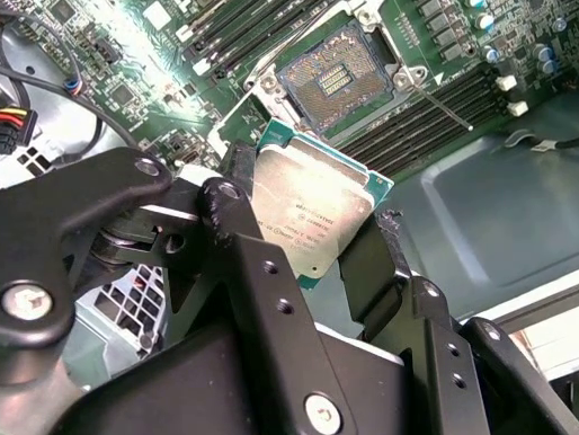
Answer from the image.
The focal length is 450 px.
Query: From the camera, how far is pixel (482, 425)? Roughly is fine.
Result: Roughly 78 mm.
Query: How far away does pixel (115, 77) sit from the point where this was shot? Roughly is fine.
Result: Roughly 289 mm.
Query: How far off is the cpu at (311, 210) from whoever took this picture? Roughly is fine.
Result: Roughly 148 mm.
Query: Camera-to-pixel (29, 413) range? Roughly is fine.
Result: Roughly 58 mm.
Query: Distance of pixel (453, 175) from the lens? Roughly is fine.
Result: Roughly 308 mm.
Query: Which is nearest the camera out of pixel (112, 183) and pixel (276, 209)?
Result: Pixel (112, 183).
